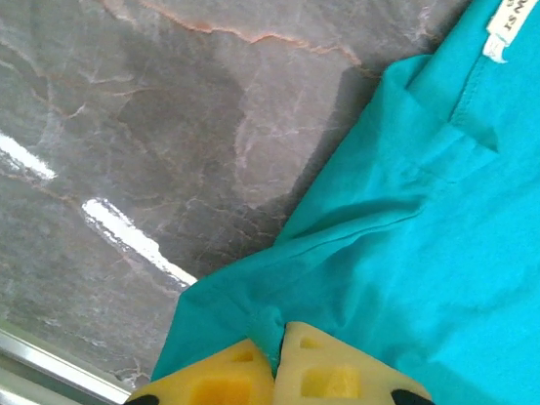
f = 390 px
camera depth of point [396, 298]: 190 millimetres
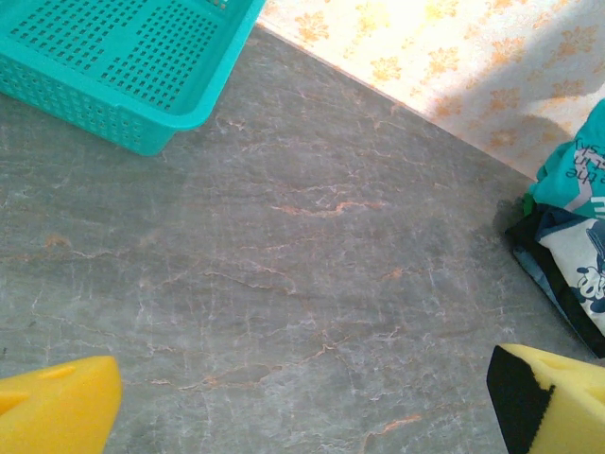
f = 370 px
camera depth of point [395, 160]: 590 millimetres
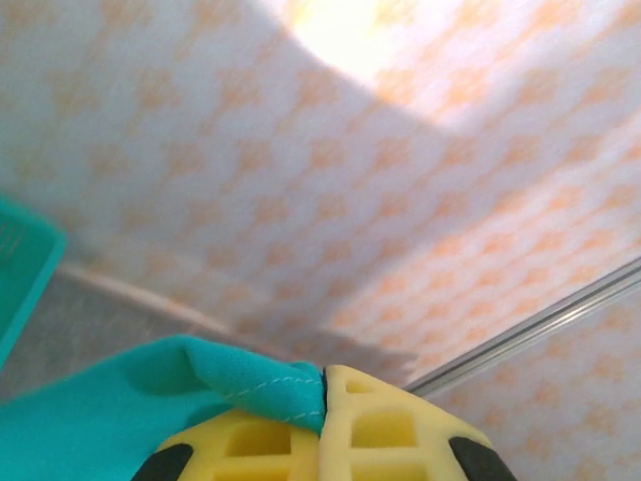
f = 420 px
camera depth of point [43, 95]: 471 millimetres
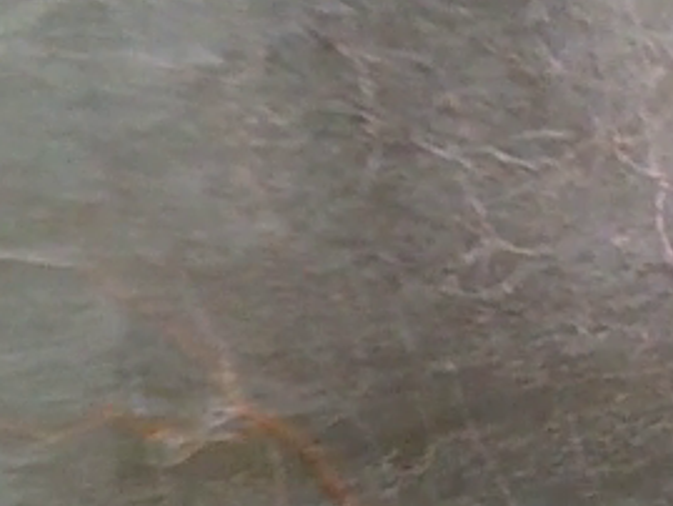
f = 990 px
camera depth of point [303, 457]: 102 millimetres
